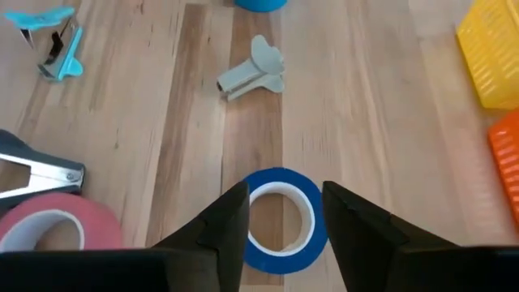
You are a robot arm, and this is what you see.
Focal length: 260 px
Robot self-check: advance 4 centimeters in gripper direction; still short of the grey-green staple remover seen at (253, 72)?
yes
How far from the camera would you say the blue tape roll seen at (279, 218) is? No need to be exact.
18 centimeters
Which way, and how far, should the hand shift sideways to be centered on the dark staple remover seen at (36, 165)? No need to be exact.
left: 15 centimeters
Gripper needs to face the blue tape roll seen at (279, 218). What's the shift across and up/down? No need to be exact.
left: 0 centimeters / down: 5 centimeters
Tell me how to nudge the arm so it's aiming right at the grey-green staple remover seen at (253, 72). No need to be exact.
left: 2 centimeters / up: 4 centimeters
